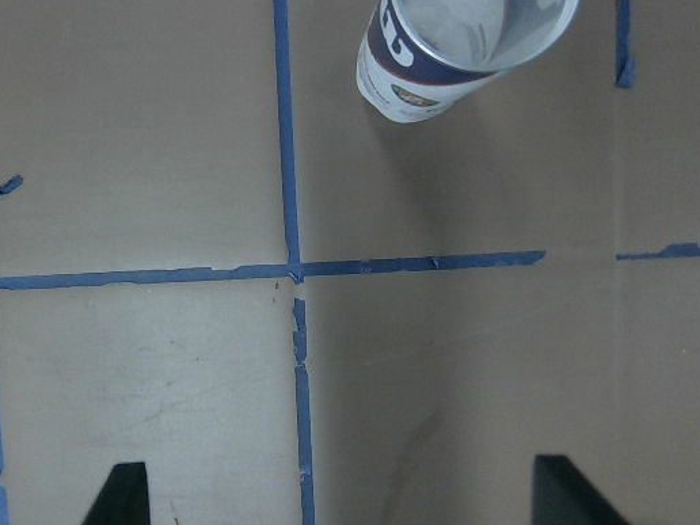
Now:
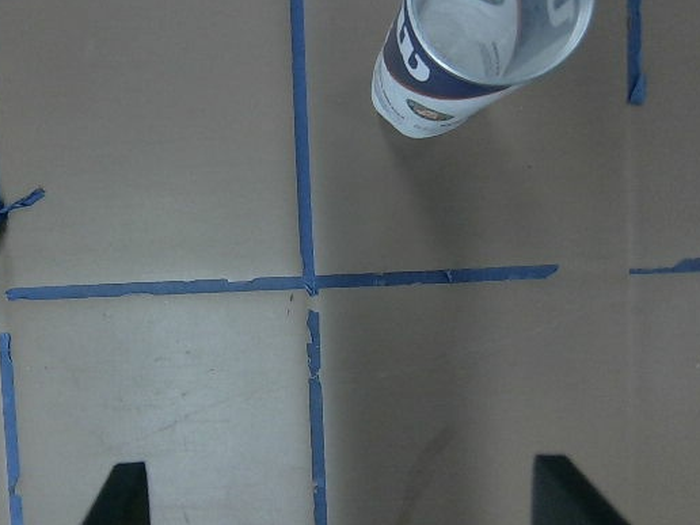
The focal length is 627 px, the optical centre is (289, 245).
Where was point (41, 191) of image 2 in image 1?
[19, 179]
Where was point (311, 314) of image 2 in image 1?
[296, 302]
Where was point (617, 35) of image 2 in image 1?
[607, 17]
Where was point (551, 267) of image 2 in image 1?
[538, 254]
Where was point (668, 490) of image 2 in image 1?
[652, 473]
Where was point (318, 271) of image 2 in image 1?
[303, 259]
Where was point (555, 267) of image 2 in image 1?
[542, 254]
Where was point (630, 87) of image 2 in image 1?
[618, 71]
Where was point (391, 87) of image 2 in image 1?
[375, 71]
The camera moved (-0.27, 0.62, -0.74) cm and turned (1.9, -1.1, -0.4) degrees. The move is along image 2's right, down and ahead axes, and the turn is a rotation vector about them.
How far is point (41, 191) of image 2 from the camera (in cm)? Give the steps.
Match in image 1: (19, 179)
Lens distortion: small
Corrected for the turn = (19, 179) rotated by (-1.9, 1.1, 0.4) degrees = (34, 199)
Disparity in y = 199 - 191 = 8 px, too small to triangulate
Depth ≈ 48.1 cm
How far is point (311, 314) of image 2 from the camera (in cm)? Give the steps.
Match in image 1: (296, 302)
Lens distortion: small
Corrected for the turn = (296, 302) rotated by (-1.9, 1.1, 0.4) degrees = (308, 323)
Disparity in y = 323 - 314 = 9 px, too small to triangulate
Depth ≈ 47.9 cm
